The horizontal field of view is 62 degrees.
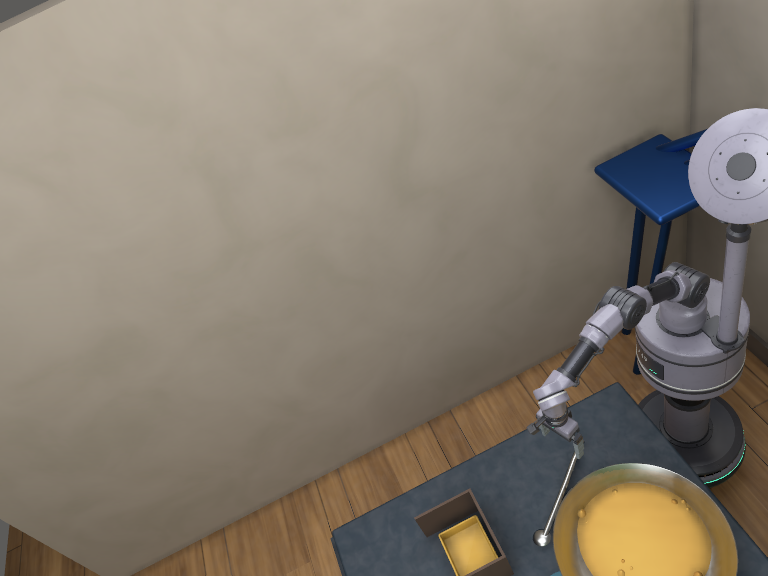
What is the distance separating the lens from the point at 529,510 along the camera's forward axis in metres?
2.068

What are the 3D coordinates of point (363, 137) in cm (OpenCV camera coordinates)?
(-6.9, -50.8, 215.7)

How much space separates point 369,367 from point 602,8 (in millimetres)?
1695

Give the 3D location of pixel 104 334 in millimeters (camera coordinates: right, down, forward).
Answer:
(-1001, 166, 2287)

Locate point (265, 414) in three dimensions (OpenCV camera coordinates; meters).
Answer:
(-0.526, 0.562, 2.838)

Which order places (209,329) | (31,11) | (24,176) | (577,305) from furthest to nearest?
1. (577,305)
2. (209,329)
3. (24,176)
4. (31,11)

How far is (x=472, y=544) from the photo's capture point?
6.707ft

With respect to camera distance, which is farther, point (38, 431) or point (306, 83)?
point (38, 431)

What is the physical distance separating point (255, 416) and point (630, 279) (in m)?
1.843

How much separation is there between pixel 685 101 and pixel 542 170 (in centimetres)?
64.6

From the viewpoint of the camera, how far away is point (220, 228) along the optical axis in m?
2.184

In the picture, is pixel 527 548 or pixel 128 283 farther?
pixel 128 283

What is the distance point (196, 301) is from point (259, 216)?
412 millimetres

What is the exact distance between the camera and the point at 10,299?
207.9 centimetres

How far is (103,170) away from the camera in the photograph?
1.925m

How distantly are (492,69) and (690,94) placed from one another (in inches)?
36.59

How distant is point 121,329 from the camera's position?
2298 millimetres

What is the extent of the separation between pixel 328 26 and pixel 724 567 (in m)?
1.887

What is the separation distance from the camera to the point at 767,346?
2865mm

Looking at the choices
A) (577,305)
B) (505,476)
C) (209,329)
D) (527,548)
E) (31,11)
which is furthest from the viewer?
(577,305)

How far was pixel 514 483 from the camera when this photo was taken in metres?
2.144

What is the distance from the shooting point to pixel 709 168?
1562mm

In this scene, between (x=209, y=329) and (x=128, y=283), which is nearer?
(x=128, y=283)
